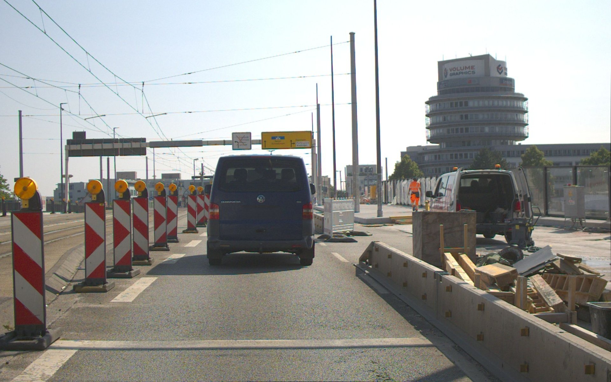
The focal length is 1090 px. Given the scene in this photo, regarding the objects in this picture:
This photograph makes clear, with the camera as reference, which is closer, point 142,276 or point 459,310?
point 459,310

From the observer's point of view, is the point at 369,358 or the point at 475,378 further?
the point at 369,358

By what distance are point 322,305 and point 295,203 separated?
5.01m

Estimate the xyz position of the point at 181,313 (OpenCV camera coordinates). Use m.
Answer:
(-1.37, 1.41, 12.25)

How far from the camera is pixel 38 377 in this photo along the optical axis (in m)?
8.38

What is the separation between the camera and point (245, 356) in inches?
366

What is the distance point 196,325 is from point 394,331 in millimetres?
2089

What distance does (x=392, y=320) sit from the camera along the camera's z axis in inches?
462

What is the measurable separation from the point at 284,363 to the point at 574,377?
3.18 m

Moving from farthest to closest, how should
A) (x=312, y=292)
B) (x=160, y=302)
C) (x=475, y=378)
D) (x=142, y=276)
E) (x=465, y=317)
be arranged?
(x=142, y=276)
(x=312, y=292)
(x=160, y=302)
(x=465, y=317)
(x=475, y=378)

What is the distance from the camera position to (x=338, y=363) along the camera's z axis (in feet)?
30.0

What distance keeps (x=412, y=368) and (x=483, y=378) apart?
0.80m

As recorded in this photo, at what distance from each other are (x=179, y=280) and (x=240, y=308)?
3.74m

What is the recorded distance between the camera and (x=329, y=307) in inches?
509

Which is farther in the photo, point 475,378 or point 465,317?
point 465,317

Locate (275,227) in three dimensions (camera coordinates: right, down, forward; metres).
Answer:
(-0.46, 0.66, 18.01)

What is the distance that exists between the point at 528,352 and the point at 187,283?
28.4 ft

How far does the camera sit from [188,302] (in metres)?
13.5

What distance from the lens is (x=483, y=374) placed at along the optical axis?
27.9ft

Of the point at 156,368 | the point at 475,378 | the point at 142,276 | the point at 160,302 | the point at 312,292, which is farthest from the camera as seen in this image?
the point at 142,276

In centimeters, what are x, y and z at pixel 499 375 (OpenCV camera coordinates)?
(151, 144, 840)

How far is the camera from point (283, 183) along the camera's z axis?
18.0 metres

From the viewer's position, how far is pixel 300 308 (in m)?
12.8
